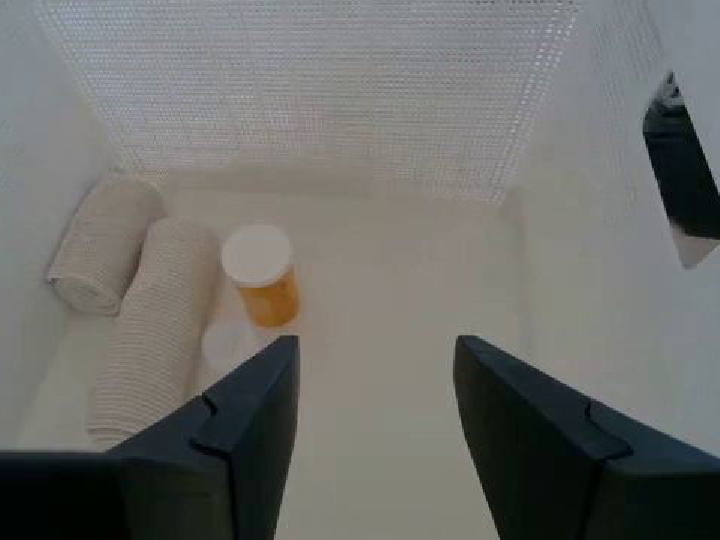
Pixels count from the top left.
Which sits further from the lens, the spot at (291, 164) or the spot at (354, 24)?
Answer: spot at (291, 164)
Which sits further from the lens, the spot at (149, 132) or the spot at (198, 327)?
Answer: spot at (149, 132)
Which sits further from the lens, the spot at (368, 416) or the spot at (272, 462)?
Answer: spot at (368, 416)
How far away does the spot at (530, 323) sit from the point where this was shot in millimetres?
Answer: 354
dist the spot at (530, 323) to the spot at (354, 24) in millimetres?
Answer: 232
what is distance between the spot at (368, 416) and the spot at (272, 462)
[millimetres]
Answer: 240
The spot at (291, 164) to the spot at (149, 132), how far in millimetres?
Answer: 123
